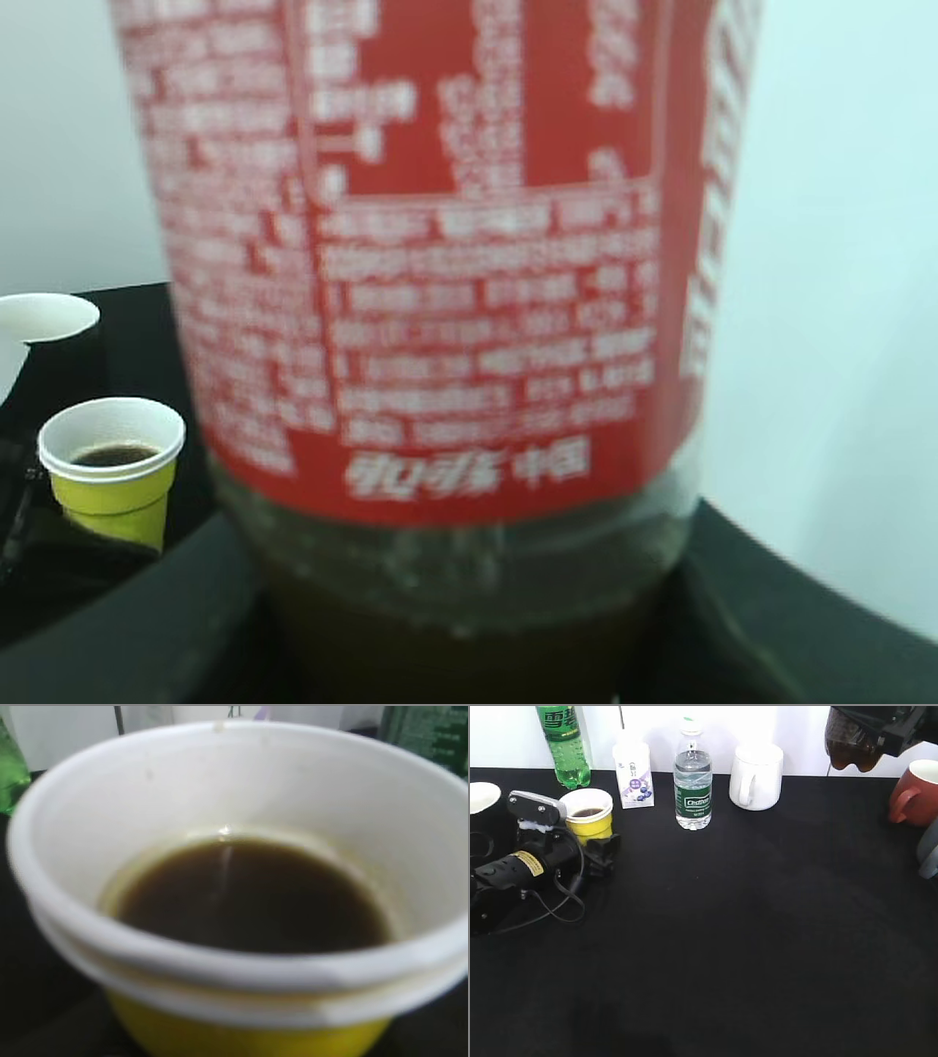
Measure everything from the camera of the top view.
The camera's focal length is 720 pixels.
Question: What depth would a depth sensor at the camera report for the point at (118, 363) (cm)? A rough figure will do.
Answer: 71 cm.

